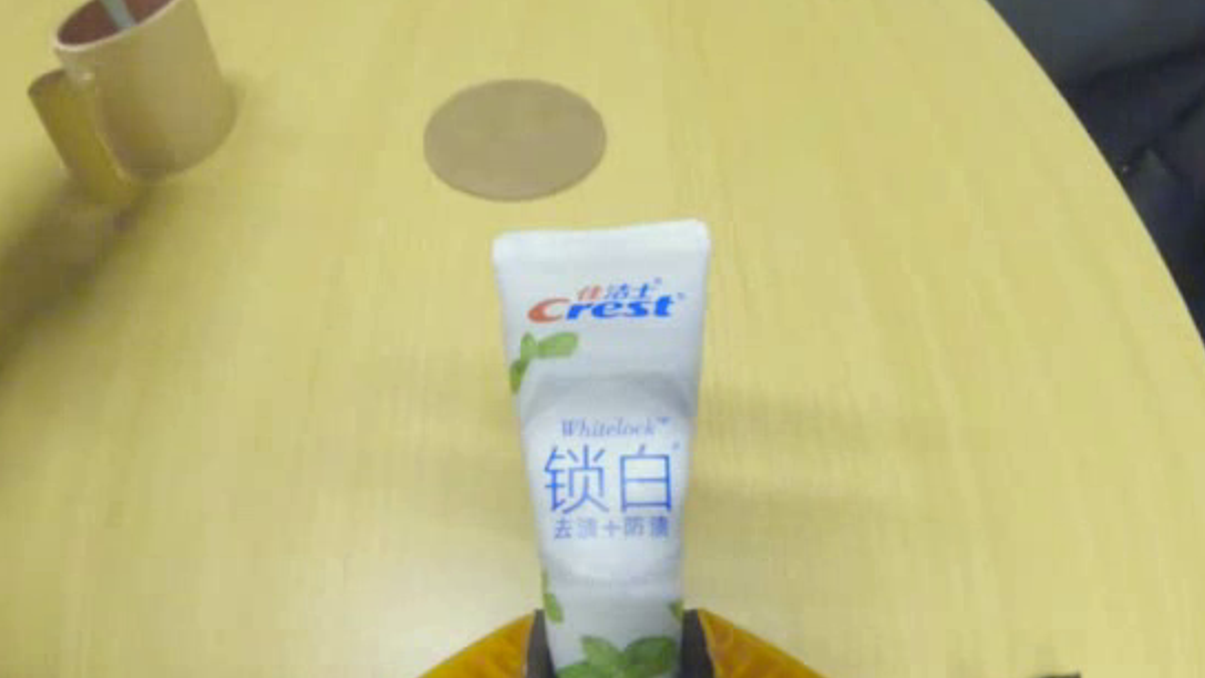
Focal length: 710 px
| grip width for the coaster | 81 mm. |
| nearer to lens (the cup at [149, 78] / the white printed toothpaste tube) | The white printed toothpaste tube. |
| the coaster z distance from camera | 306 mm. |
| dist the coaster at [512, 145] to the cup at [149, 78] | 174 mm. |
